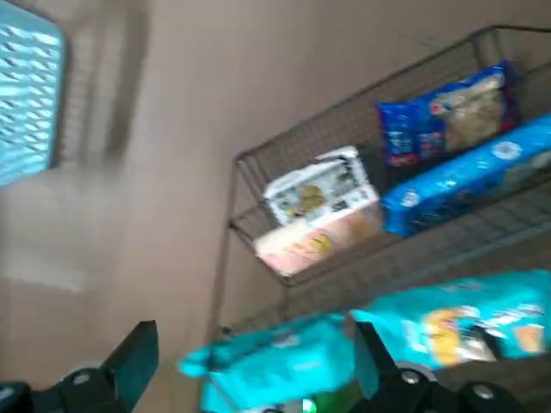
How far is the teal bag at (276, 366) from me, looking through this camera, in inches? 8.9 inches from the camera.
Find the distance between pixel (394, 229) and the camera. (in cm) The camera is 41.2 centimetres from pixel (394, 229).
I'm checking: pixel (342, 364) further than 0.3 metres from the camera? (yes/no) No.
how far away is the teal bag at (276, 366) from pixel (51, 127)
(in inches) About 22.5 inches, straight-line.
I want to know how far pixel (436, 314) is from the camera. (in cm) About 21.1 centimetres from the camera.
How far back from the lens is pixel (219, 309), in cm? It's roughly 67.0 centimetres from the lens.
